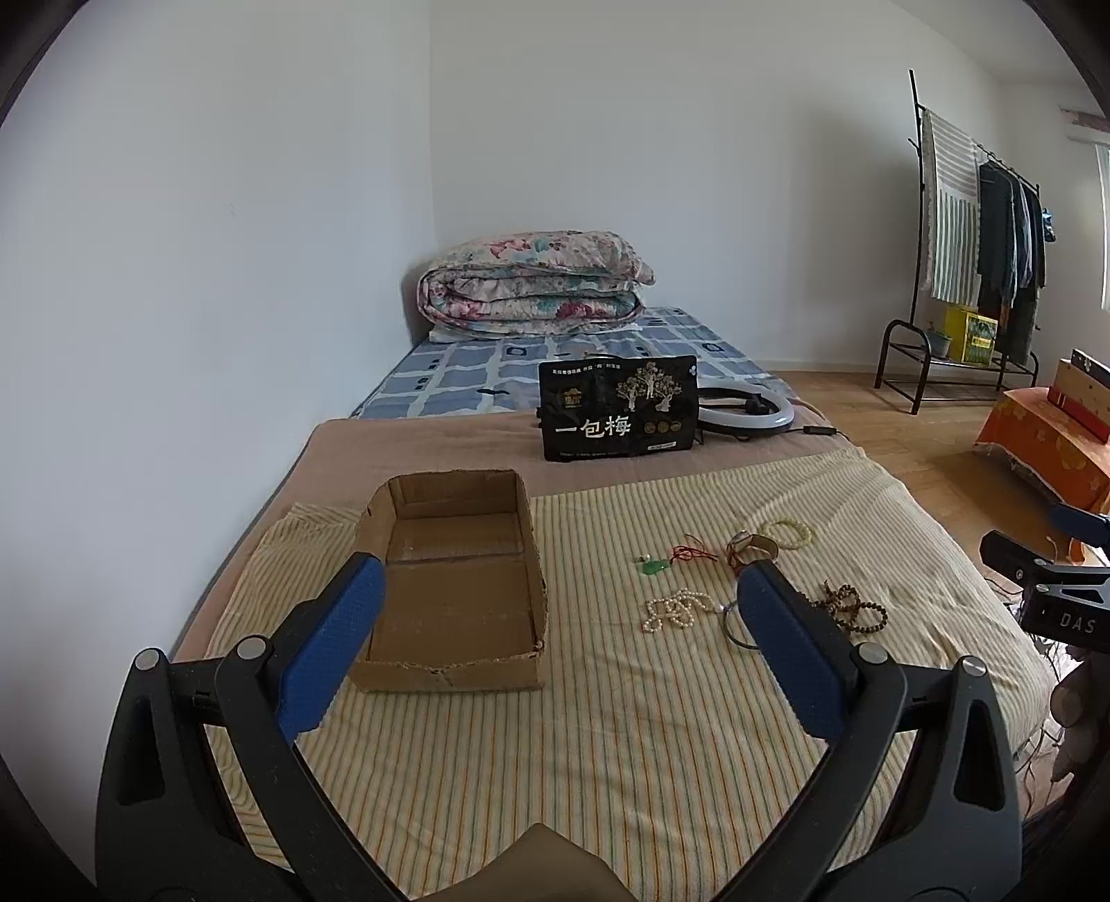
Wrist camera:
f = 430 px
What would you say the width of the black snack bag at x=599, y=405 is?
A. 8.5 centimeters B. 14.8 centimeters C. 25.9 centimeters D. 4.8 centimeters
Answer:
B
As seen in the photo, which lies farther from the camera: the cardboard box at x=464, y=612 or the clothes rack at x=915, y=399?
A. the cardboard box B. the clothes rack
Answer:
B
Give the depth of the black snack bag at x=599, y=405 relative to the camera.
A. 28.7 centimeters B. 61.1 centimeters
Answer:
B
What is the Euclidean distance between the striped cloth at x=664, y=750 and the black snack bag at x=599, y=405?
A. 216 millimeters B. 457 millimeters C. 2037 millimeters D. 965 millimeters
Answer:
B
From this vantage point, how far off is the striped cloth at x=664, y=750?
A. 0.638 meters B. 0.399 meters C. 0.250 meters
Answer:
C
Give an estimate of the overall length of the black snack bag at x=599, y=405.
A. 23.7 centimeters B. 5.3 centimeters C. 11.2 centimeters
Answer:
A
